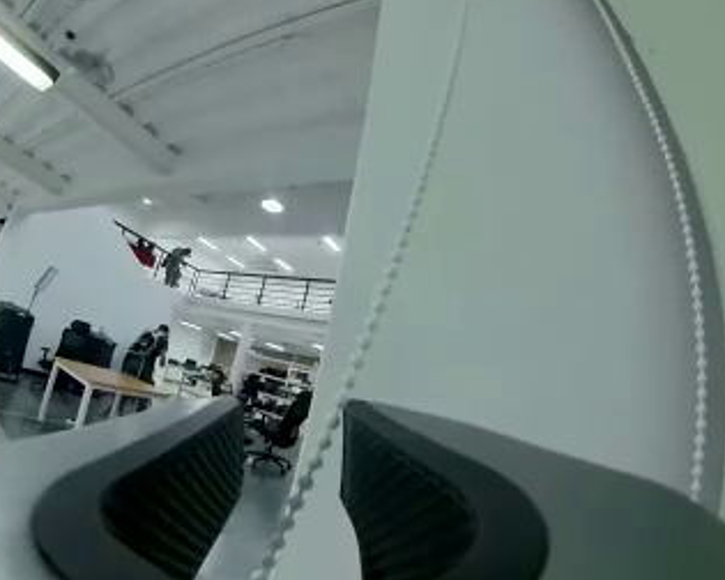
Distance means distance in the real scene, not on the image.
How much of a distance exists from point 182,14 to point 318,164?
97.5 cm

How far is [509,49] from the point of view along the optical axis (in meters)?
0.229

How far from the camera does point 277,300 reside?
4460 mm

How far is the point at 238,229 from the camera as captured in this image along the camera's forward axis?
3761mm

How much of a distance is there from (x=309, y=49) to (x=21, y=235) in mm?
4225

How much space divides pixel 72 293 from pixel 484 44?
16.133ft

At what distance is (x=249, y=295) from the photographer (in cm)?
441.3

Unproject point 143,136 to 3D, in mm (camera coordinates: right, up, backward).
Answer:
(-1404, 980, -1820)

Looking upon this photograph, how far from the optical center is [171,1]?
977 millimetres

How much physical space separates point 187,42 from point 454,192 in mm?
1651

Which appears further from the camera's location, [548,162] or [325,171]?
[325,171]

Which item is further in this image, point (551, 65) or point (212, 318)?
point (212, 318)

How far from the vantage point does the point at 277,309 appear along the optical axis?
4475 millimetres

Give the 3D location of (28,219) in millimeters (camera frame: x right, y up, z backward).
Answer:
(-3980, 734, -2950)

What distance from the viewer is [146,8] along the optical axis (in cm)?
99.4

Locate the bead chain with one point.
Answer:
[364,344]

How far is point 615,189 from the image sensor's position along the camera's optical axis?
177mm

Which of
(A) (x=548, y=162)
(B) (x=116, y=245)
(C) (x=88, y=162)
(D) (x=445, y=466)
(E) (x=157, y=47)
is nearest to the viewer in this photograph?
(D) (x=445, y=466)
